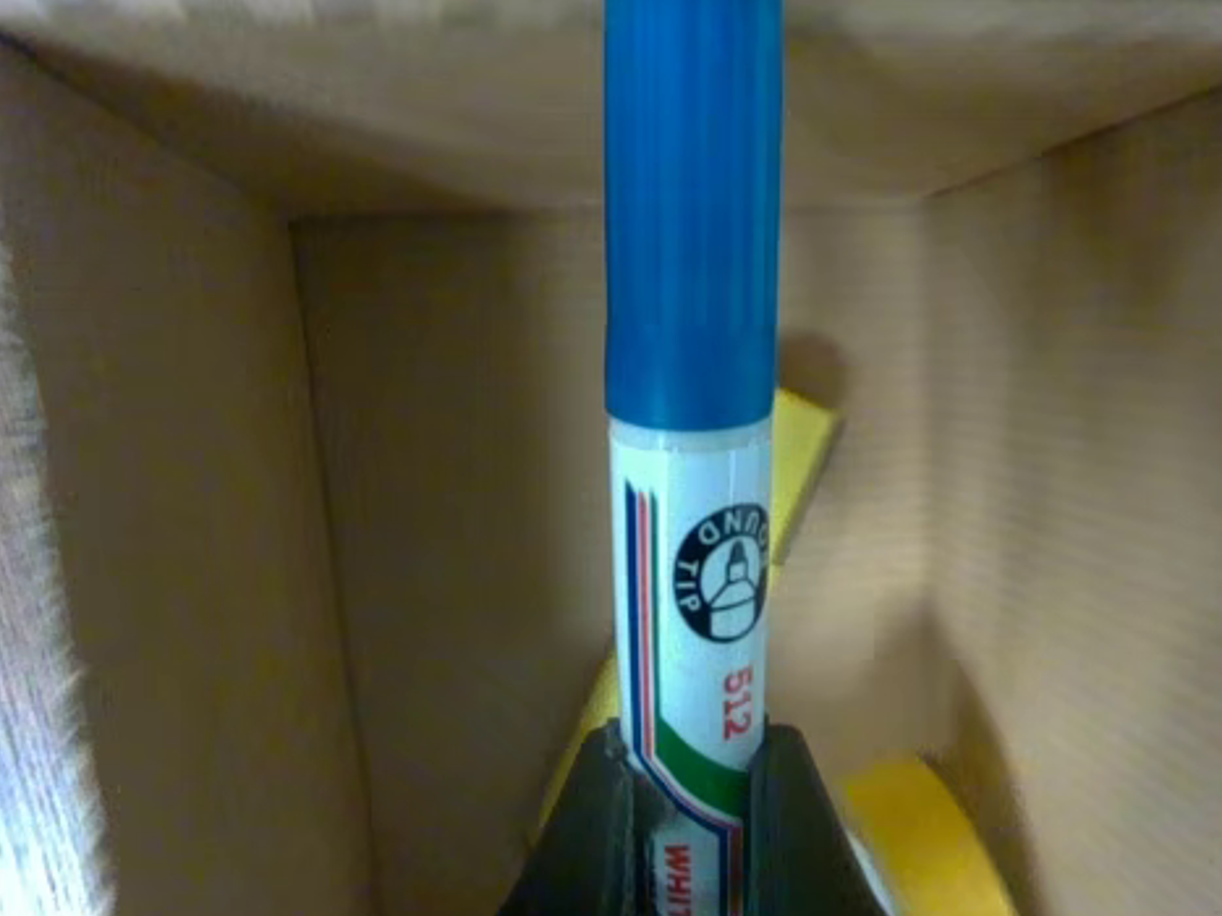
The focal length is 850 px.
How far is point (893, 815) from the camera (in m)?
0.173
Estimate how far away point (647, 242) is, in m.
0.068
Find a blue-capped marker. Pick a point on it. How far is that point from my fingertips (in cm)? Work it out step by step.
Where the fingertips would meet: pixel (697, 769), depth ≈ 9.5 cm
Blue-capped marker: pixel (692, 58), depth ≈ 6.4 cm
Ahead = object depth - fingertip depth = 6.4 - 9.5 = -3.1 cm
Right of the fingertips ≈ 0.0 cm
Down from the fingertips ≈ -6.5 cm
Total distance = sqrt(ahead^2 + right^2 + down^2) = sqrt((-3.1)^2 + 0.0^2 + (-6.5)^2) = 7.2 cm
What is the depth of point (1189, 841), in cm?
12.7
